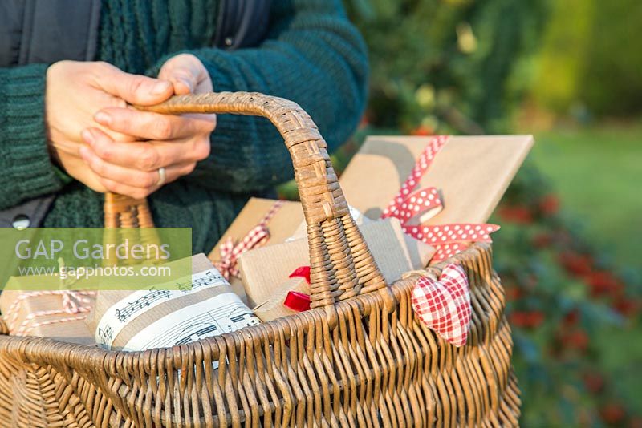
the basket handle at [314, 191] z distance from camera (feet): 3.4
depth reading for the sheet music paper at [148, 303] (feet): 3.5
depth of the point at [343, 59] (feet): 4.8
